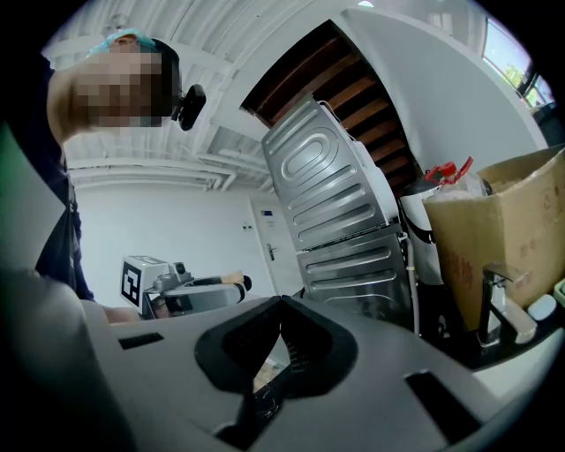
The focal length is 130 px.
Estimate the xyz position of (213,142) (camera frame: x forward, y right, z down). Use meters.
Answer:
(1.559, -0.981, -1.151)

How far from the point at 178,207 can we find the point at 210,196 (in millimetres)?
540

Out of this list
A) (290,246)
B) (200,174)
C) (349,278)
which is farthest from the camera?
(290,246)

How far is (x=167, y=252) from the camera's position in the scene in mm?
1322

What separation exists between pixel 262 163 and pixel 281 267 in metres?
1.857

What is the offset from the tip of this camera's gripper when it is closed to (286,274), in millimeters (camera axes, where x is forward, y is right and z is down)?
(2338, 61, 899)

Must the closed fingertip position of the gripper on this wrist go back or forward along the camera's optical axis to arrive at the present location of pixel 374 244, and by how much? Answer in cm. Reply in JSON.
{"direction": "forward", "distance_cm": 36.2}

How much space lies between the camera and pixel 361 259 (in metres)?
0.505

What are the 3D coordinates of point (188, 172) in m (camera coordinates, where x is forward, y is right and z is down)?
(1.565, -1.332, -0.735)

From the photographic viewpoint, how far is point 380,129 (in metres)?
1.199

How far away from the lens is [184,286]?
15.5cm

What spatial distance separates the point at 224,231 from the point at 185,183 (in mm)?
952

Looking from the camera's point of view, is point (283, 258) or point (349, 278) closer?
point (349, 278)

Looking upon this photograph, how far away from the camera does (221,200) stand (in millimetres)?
2108

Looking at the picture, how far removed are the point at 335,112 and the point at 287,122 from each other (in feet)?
2.942

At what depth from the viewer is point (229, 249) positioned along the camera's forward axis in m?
1.904

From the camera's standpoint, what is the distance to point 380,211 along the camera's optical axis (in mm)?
447

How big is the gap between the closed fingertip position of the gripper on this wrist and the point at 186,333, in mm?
73

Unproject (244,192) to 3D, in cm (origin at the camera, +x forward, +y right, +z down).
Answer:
(252.9, -76.1, -65.2)

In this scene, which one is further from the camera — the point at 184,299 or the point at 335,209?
the point at 335,209

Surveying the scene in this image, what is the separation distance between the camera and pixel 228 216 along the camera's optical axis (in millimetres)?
2096

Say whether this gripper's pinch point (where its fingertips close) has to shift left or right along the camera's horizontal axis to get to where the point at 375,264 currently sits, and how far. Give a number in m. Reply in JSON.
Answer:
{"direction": "right", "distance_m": 0.379}

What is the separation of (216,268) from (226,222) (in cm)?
74.8

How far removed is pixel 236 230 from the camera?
2103mm

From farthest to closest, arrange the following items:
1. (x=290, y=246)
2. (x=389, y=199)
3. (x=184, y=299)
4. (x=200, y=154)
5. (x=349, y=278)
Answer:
(x=290, y=246)
(x=200, y=154)
(x=349, y=278)
(x=389, y=199)
(x=184, y=299)

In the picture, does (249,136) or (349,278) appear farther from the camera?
(249,136)

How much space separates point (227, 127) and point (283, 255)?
226.1 cm
